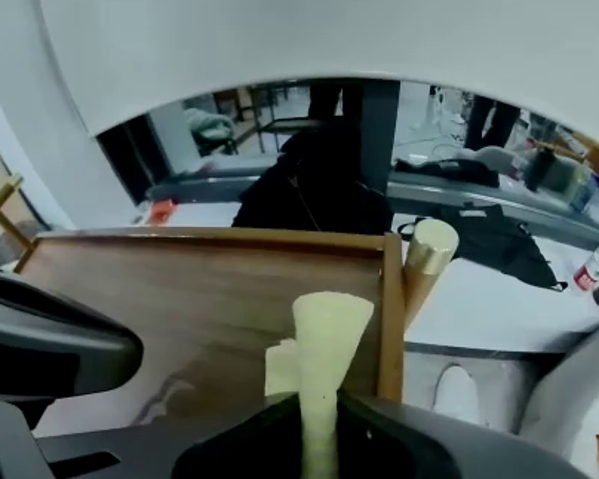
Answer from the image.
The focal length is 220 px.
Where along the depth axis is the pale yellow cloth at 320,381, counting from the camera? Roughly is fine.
8 centimeters.
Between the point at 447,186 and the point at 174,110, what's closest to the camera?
The point at 447,186.
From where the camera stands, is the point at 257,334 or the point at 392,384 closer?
The point at 392,384.
